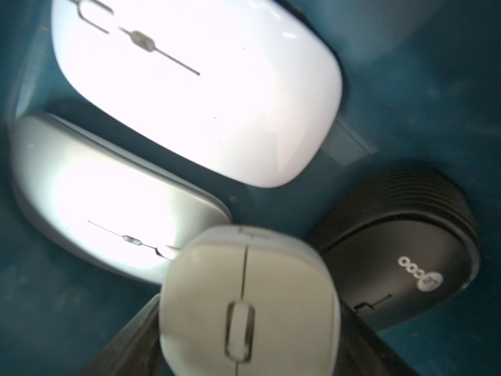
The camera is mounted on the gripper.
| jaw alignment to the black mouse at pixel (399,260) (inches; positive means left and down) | -2.4, -1.0 |
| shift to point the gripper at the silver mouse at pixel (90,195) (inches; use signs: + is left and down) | 2.7, -1.8 |
